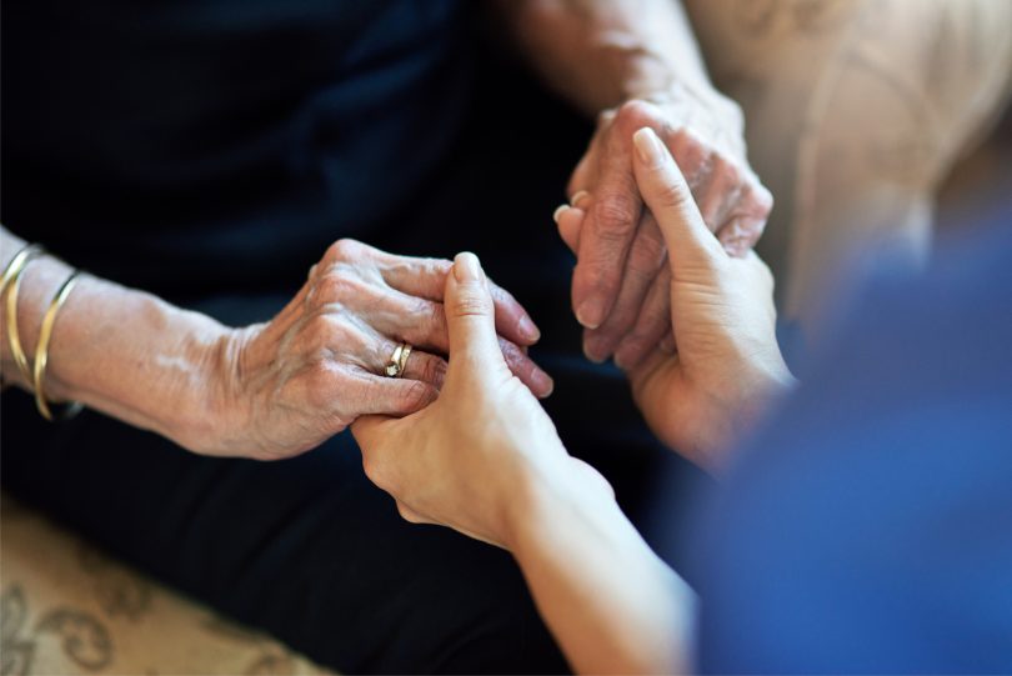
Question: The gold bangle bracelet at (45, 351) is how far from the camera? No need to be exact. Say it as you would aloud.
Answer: Five hundred eighty-seven millimetres.

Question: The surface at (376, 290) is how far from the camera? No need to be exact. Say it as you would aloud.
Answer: Five hundred sixty-five millimetres.

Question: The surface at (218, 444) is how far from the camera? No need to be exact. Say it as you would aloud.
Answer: Five hundred eighty-two millimetres.

